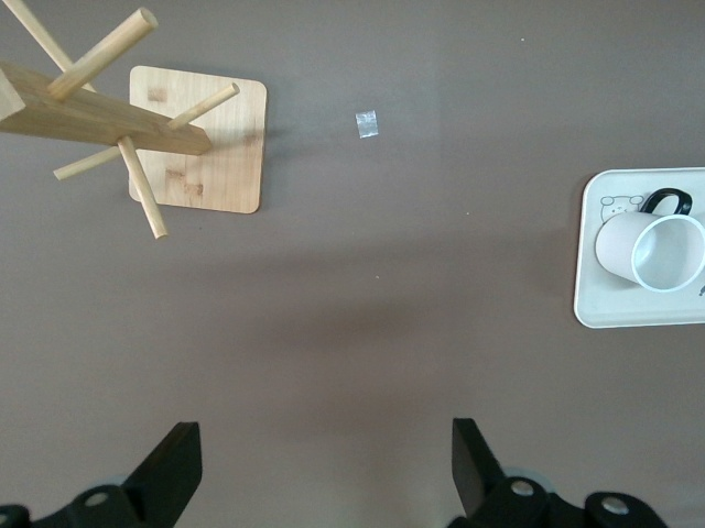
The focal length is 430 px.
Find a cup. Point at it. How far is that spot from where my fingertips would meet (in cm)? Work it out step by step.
Where the fingertips would meet: at (329, 429), depth: about 16.4 cm
Cup: at (652, 261), depth: about 58.8 cm
Forward = object depth - fingertip depth = 58.8 - 16.4 = 42.4 cm
Right of the fingertips: about 42.3 cm
Down from the fingertips: about -7.3 cm
Straight-line distance = sqrt(forward^2 + right^2 + down^2) = sqrt(42.4^2 + 42.3^2 + (-7.3)^2) = 60.3 cm
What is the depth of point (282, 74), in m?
0.516
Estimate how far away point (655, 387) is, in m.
0.636
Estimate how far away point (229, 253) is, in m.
0.560
